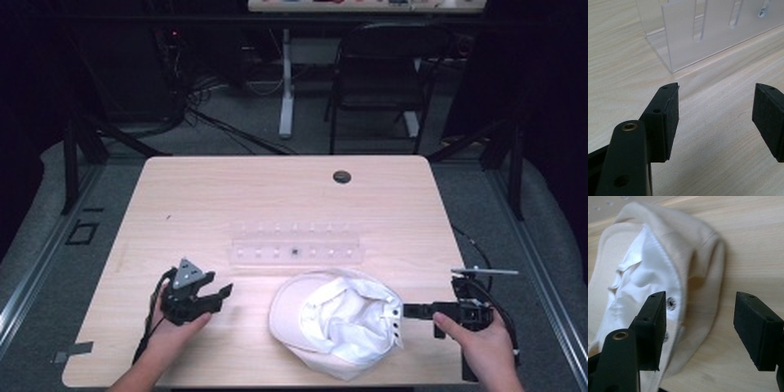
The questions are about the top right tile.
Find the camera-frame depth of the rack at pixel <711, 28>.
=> 151 millimetres
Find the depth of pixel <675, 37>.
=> 139 millimetres
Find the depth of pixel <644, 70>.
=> 175 millimetres
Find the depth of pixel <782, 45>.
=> 189 millimetres
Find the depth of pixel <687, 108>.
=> 151 millimetres
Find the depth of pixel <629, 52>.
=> 189 millimetres
